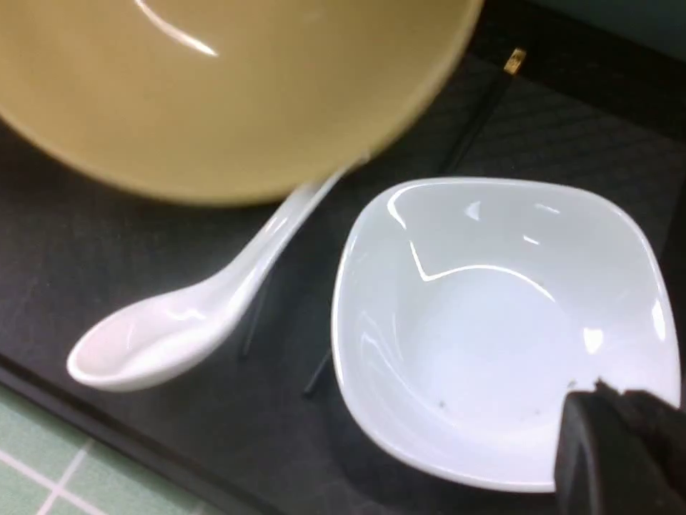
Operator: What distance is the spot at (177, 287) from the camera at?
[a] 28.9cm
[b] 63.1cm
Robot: a
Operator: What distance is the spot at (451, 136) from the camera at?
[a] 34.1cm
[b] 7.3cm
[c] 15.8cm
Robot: a
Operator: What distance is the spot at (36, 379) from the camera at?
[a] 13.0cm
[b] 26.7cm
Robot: b
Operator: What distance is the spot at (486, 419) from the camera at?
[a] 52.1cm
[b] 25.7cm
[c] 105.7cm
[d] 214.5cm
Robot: b
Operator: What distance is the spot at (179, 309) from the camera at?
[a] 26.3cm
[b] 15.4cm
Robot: a
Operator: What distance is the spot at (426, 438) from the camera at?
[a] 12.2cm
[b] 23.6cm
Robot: b
